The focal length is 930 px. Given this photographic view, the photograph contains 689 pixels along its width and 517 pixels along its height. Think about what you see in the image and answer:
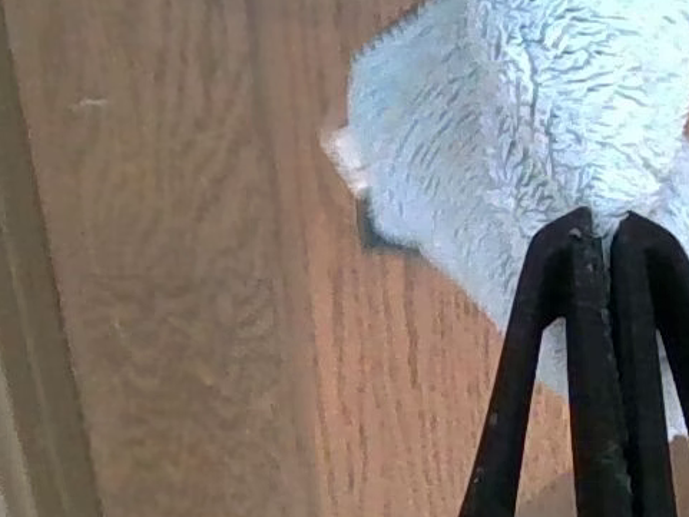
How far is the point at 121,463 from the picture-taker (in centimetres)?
57.4

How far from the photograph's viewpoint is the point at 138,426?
562 mm

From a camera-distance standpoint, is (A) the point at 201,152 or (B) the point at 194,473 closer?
(A) the point at 201,152

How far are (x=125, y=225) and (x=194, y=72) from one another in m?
0.092

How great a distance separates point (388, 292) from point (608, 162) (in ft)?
1.251

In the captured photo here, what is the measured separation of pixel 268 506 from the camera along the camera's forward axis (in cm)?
57.1

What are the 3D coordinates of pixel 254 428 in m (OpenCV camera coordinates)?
(-0.048, 0.098, 0.550)

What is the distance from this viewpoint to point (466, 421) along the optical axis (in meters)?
0.527

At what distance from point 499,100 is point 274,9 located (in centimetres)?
34.1

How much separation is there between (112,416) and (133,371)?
0.112 ft

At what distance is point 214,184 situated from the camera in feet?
1.620

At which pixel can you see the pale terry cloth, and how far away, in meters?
[577,50], 0.121 meters

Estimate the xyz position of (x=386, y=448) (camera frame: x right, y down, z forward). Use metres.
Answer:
(0.026, 0.110, 0.541)

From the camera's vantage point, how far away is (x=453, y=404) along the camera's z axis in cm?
52.3

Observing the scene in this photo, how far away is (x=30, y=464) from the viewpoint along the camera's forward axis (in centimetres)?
51.9

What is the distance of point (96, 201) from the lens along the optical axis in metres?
0.508
